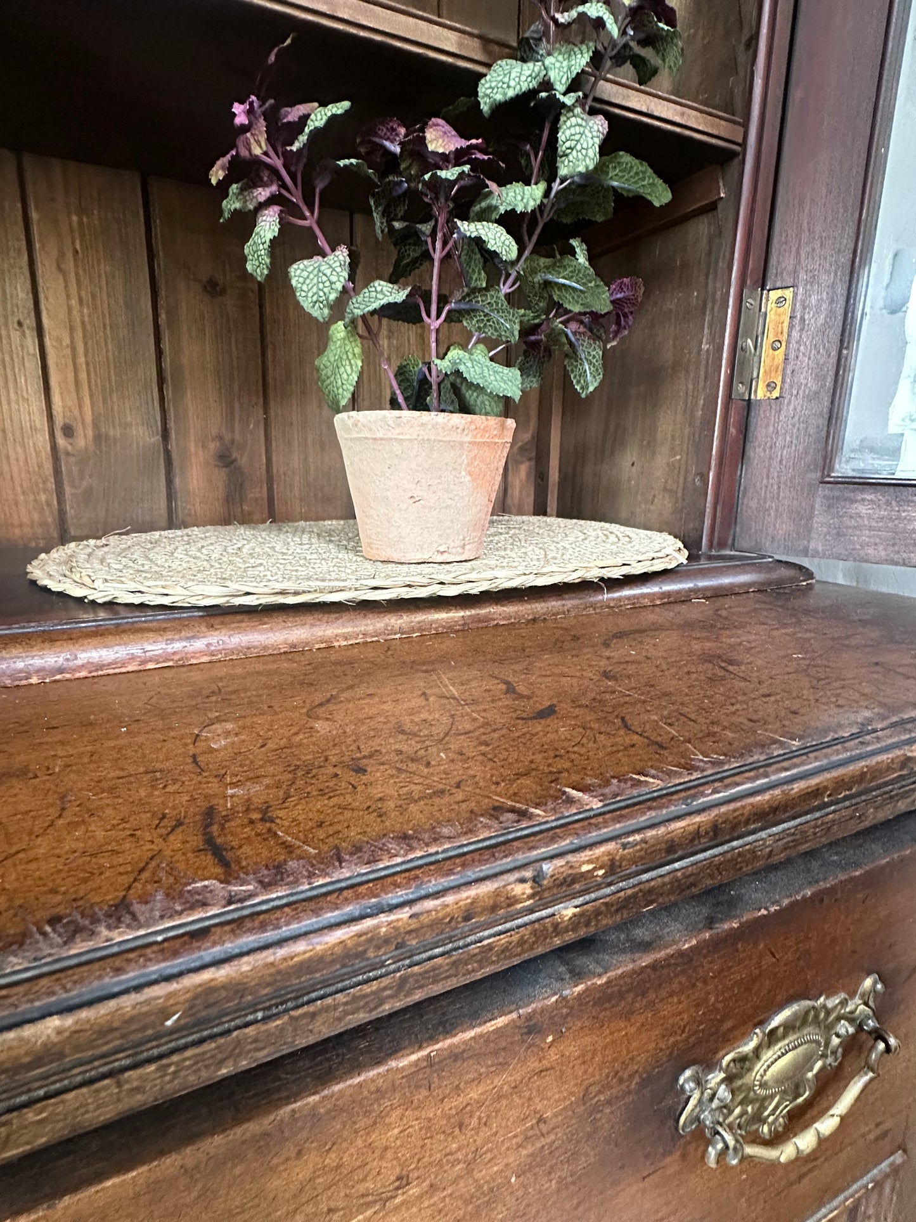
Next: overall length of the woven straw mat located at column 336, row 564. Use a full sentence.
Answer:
Measured end to end, the woven straw mat located at column 336, row 564 is approximately 367 mm.
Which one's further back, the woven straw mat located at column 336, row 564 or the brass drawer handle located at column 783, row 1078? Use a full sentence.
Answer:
Of the pair the woven straw mat located at column 336, row 564 and the brass drawer handle located at column 783, row 1078, the one farther out is the woven straw mat.
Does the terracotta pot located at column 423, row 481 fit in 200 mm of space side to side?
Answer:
yes
